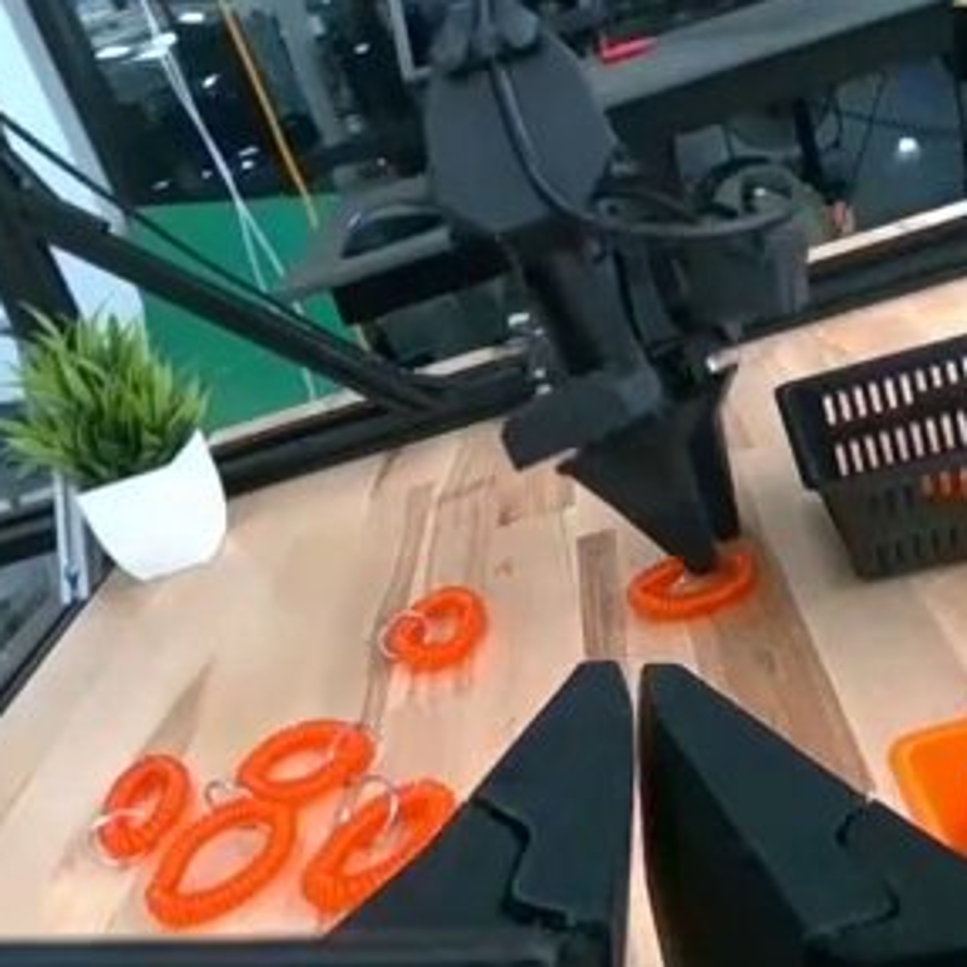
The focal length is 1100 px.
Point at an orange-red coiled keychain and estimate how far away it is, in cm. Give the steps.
Pixel: (406, 813)
Endpoints: (308, 897), (427, 778)
Span in the image = √((427 − 308)² + (897 − 778)²) = 168 px
Physical span ≈ 5.8 cm
Depth = focal length × physical span / span in the image = 1100 × 5.8 / 168 = 38.0 cm
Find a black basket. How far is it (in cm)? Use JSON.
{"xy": [931, 466], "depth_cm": 40.3}
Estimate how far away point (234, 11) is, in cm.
370.1
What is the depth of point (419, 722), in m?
0.446
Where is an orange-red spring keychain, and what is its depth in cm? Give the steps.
Pixel: (668, 594)
Endpoints: (628, 598), (758, 576)
Span in the image = √((758 − 628)² + (598 − 576)²) = 132 px
Physical span ≈ 5.6 cm
Depth = focal length × physical span / span in the image = 1100 × 5.6 / 132 = 46.7 cm
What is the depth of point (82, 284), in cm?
75.9
